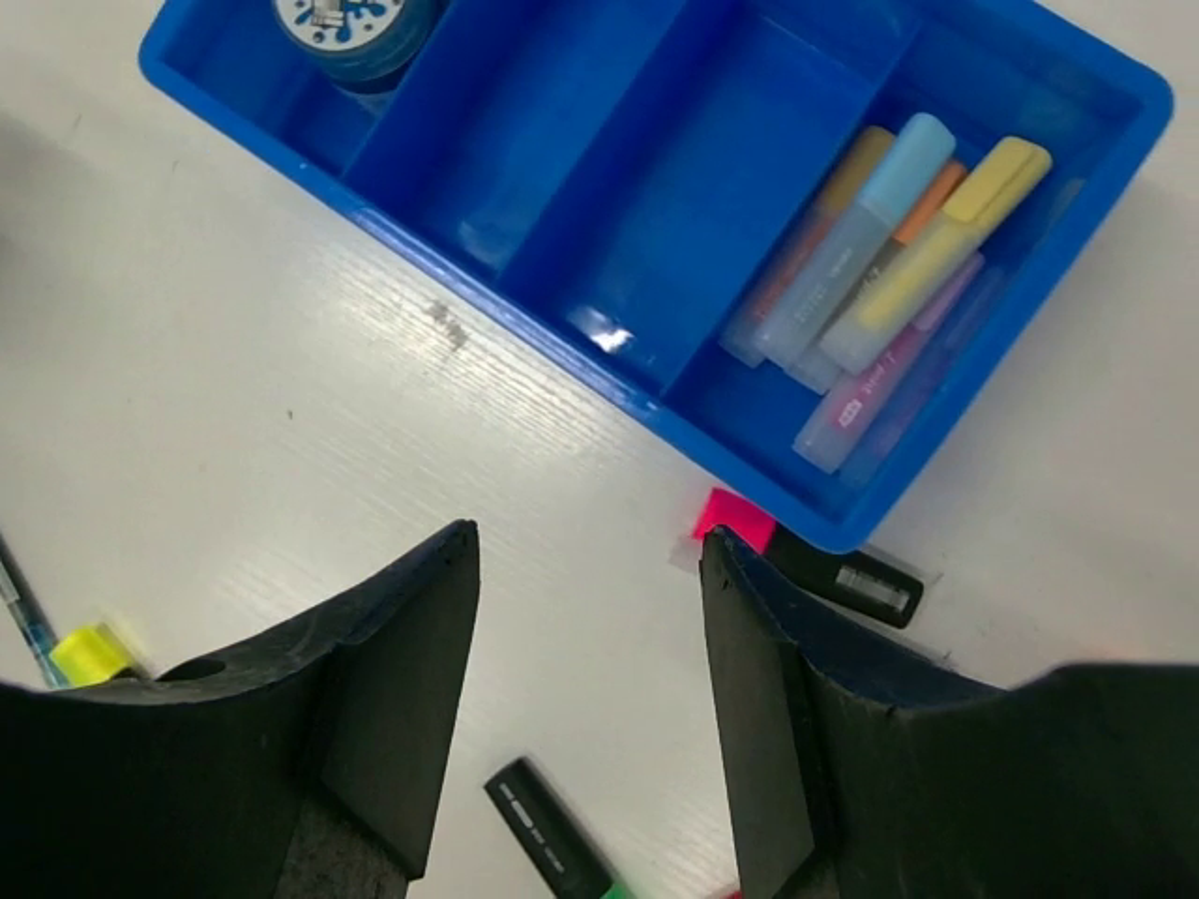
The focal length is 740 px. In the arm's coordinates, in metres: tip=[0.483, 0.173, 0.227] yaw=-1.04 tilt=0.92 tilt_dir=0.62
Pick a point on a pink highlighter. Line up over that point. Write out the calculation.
Pink highlighter: at (851, 407)
Going straight down, the gripper lands at: (659, 503)
Error right in the image ≈ 0.085 m
Error up in the image ≈ 0.043 m
Image right, in the arm's axes = (cos(yaw), sin(yaw)) = (cos(-1.04), sin(-1.04)) = (0.506, -0.862)
Image up, in the arm's axes = (-sin(yaw), cos(yaw)) = (0.862, 0.506)
Move = error right · image right + error up · image up = 0.085 · (0.506, -0.862) + 0.043 · (0.862, 0.506) = (0.080, -0.052) m
New position = tip + move = (0.483, 0.173) + (0.080, -0.052) = (0.563, 0.121) m
Distance to move = √(0.080² + (-0.052)²) = 0.095 m
Lined up already (within 0.02 m)? 0.095 ≥ 0.02, so no
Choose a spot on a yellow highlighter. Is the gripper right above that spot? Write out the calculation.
Yellow highlighter: at (1018, 163)
Going straight down, the gripper lands at: (659, 503)
Error right in the image ≈ 0.147 m
Error up in the image ≈ 0.138 m
Image right, in the arm's axes = (cos(yaw), sin(yaw)) = (cos(-1.04), sin(-1.04)) = (0.506, -0.862)
Image up, in the arm's axes = (-sin(yaw), cos(yaw)) = (0.862, 0.506)
Move = error right · image right + error up · image up = 0.147 · (0.506, -0.862) + 0.138 · (0.862, 0.506) = (0.193, -0.057) m
New position = tip + move = (0.483, 0.173) + (0.193, -0.057) = (0.676, 0.116) m
Distance to move = √(0.193² + (-0.057)²) = 0.201 m
Lined up (within 0.02 m)? 0.201 ≥ 0.02, so no
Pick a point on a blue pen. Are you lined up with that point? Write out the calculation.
Blue pen: at (926, 145)
Going straight down, the gripper lands at: (659, 503)
Error right in the image ≈ 0.113 m
Error up in the image ≈ 0.148 m
Image right, in the arm's axes = (cos(yaw), sin(yaw)) = (cos(-1.04), sin(-1.04)) = (0.506, -0.862)
Image up, in the arm's axes = (-sin(yaw), cos(yaw)) = (0.862, 0.506)
Move = error right · image right + error up · image up = 0.113 · (0.506, -0.862) + 0.148 · (0.862, 0.506) = (0.185, -0.023) m
New position = tip + move = (0.483, 0.173) + (0.185, -0.023) = (0.668, 0.150) m
Distance to move = √(0.185² + (-0.023)²) = 0.186 m
Lined up (within 0.02 m)? 0.186 ≥ 0.02, so no
